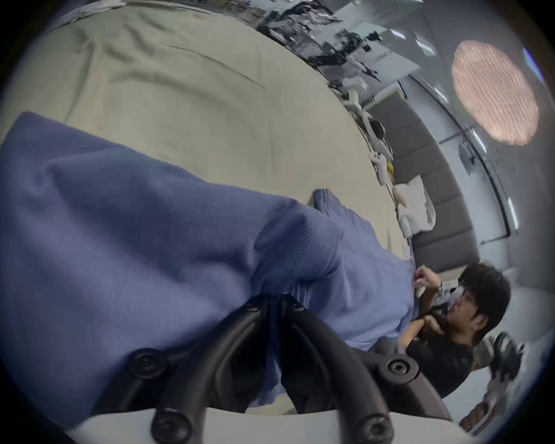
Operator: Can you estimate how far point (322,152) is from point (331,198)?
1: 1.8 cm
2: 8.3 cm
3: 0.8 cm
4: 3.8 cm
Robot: 2: 8.3 cm
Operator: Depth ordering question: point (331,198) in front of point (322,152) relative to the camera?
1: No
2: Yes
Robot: 2: Yes
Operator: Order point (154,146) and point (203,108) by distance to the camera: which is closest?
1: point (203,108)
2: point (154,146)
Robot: 2: point (154,146)
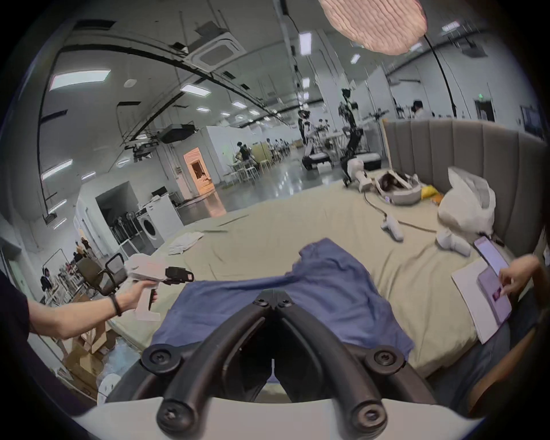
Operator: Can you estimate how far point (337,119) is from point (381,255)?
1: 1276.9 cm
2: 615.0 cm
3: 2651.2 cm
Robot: 2: 615.0 cm
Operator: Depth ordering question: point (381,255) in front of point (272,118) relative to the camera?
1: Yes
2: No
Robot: 1: Yes
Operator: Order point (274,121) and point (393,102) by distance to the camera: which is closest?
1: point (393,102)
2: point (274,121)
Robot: 1: point (393,102)
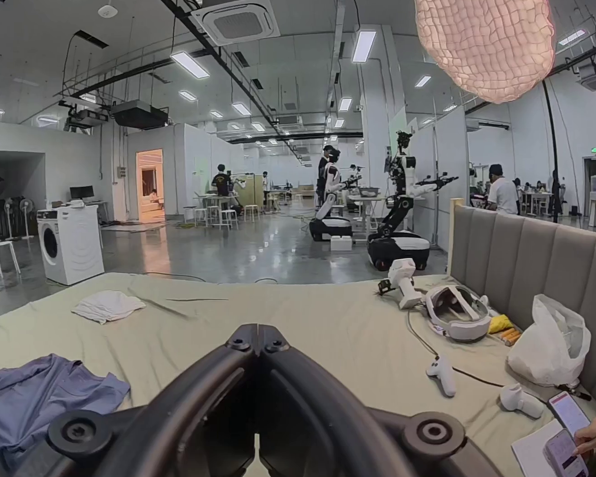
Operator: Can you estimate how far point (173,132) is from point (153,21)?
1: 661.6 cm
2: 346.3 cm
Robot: 2: 346.3 cm
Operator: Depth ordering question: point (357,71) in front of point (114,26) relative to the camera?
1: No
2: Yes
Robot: 1: No
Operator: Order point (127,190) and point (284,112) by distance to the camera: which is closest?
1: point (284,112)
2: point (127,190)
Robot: 2: point (127,190)
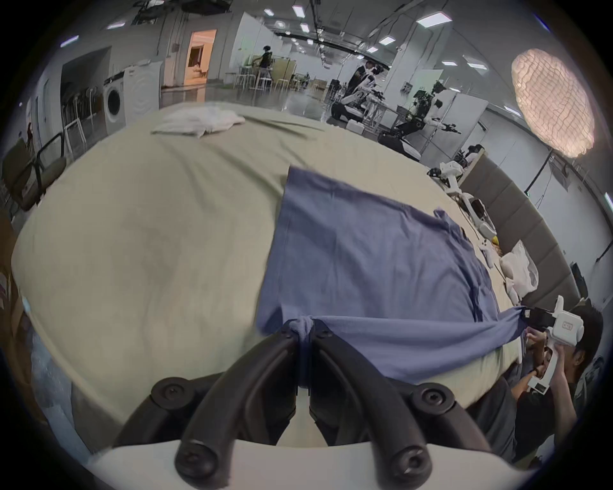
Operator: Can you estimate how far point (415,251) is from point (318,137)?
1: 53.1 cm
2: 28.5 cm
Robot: 1: 53.1 cm
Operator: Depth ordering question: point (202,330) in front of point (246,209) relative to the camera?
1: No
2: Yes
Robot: 2: Yes
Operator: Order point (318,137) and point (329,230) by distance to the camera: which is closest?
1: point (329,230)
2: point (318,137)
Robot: 1: point (329,230)
